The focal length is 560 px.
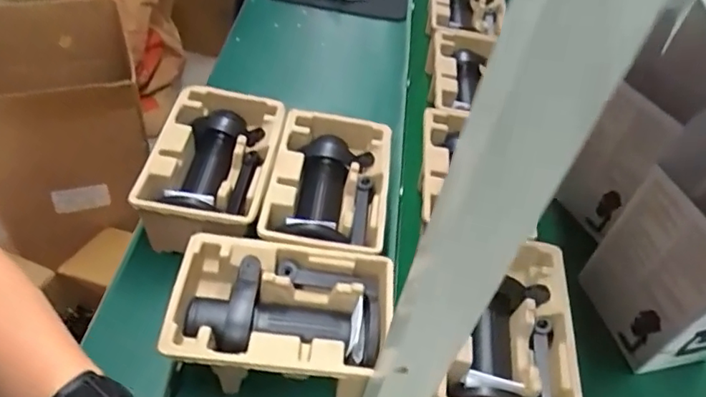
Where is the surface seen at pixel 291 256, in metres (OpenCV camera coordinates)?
(-0.070, 0.065, 0.633)

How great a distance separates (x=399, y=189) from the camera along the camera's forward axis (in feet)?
2.884

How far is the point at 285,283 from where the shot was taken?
2.001 feet

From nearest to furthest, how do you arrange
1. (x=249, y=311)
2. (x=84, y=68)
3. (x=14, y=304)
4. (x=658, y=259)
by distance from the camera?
(x=14, y=304), (x=249, y=311), (x=658, y=259), (x=84, y=68)

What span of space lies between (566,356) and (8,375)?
0.508 meters

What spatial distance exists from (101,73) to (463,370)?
47.26 inches

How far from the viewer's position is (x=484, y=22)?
41.85 inches

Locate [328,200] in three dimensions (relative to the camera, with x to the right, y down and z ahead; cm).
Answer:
(-3.5, 0.3, 79.5)

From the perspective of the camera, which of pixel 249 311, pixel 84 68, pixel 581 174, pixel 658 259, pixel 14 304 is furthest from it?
pixel 84 68

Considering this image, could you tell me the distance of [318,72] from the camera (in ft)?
3.979

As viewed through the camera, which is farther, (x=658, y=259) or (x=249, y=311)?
(x=658, y=259)

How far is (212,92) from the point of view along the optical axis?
2.582 feet

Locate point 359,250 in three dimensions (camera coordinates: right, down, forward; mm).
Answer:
(7, 59, 639)

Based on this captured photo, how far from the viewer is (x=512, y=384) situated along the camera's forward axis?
56.9 centimetres

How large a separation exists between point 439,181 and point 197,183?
318 mm

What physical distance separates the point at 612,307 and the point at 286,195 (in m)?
0.449

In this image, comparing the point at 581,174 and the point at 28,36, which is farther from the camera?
the point at 28,36

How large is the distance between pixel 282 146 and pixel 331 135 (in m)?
0.093

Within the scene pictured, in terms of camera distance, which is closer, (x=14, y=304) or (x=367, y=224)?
(x=14, y=304)

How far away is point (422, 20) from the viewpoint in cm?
138.5

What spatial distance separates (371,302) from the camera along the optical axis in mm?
609

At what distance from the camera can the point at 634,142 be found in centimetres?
70.9
